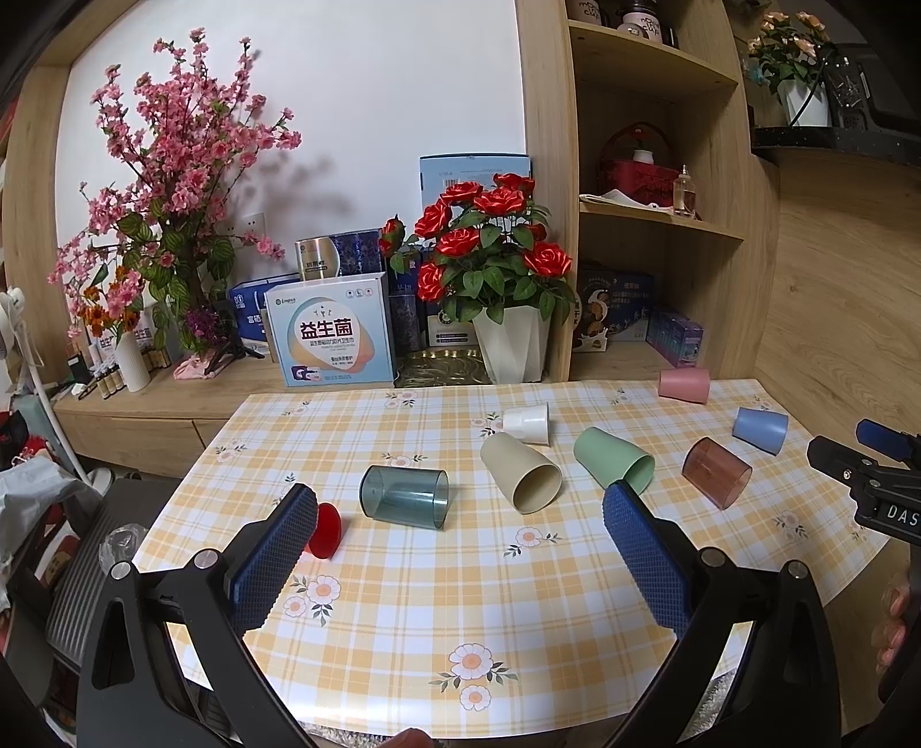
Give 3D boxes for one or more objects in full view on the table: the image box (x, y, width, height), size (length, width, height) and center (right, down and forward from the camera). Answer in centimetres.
- teal transparent cup: [359, 465, 92, 65], [9.5, 5.4, 6.9], [-6.5, 14.9, 39.2] cm
- beige cup: [480, 432, 82, 82], [8.6, 8.1, 7.1], [7.6, 12.0, 43.6] cm

